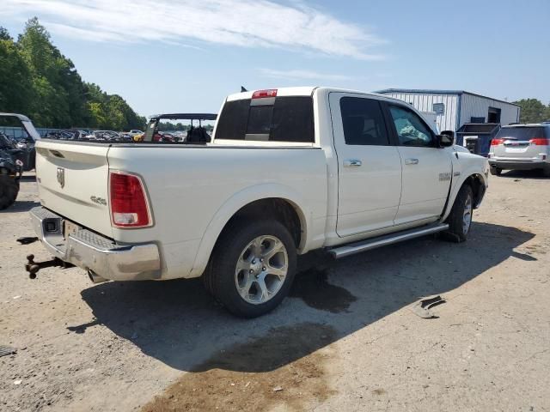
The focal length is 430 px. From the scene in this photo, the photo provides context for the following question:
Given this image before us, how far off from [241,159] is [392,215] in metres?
2.23

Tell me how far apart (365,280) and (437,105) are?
24167 mm

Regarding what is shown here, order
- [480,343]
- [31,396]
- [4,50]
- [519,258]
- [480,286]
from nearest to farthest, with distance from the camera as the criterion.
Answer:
1. [31,396]
2. [480,343]
3. [480,286]
4. [519,258]
5. [4,50]

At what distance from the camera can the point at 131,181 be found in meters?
2.77

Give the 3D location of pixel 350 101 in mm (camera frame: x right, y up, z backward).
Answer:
(778, 1081, -4426)

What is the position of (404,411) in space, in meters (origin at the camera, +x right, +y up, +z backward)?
(0.75, -1.20, -2.49)

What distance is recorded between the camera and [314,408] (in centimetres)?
253

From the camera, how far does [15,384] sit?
2.71 metres

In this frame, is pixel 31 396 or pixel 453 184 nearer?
pixel 31 396

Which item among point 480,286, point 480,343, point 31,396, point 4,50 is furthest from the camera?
point 4,50

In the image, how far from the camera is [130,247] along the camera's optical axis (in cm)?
284

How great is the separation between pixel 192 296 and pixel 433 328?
220 centimetres

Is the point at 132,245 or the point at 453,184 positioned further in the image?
the point at 453,184

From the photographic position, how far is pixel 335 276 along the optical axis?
4789mm

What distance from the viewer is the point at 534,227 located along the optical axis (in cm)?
752

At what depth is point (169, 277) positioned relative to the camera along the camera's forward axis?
10.1ft

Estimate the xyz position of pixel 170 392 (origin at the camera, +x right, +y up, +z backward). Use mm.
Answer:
(-649, -1163, -2660)

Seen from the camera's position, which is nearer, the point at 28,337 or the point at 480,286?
the point at 28,337

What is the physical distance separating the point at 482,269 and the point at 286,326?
2836 mm

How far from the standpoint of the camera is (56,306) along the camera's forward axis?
3857mm

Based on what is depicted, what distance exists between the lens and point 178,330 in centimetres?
346

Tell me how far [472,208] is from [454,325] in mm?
3337

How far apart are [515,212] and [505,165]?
21.9ft
